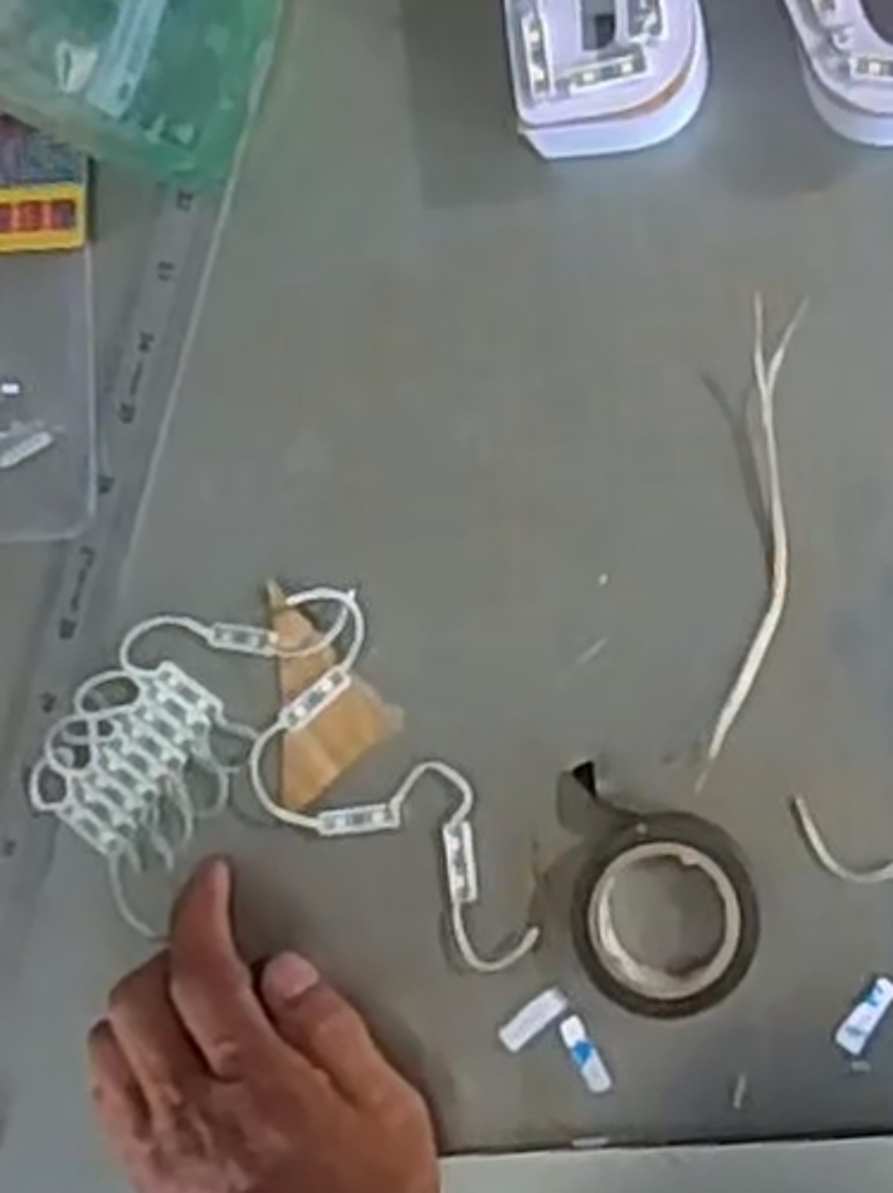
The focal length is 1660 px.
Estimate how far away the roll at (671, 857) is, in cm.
53.7
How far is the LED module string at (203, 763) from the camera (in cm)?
55.4
